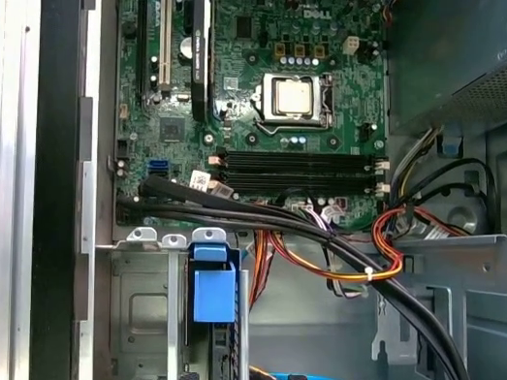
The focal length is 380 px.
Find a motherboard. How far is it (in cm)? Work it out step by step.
Location: (251, 99)
Edges: (116, 114), (384, 114)
Size in the image = 384 - 116 = 268 px
Actual size ~ 24.4 cm
Depth = focal length * actual size / size in the image = 380 * 24.4 / 268 = 34.6 cm
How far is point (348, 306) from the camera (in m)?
0.359
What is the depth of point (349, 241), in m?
0.340
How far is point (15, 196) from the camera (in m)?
0.344
